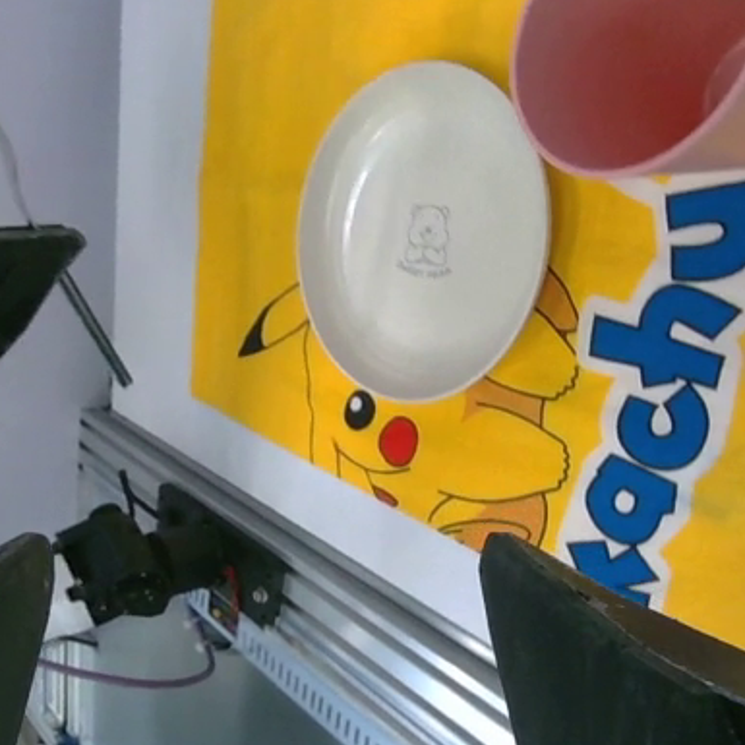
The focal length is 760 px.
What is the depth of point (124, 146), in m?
0.761
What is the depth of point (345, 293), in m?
0.526
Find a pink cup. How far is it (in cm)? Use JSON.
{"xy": [647, 68], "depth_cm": 30.6}
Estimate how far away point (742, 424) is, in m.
0.345
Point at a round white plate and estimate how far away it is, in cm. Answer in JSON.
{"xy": [424, 223], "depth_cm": 47.0}
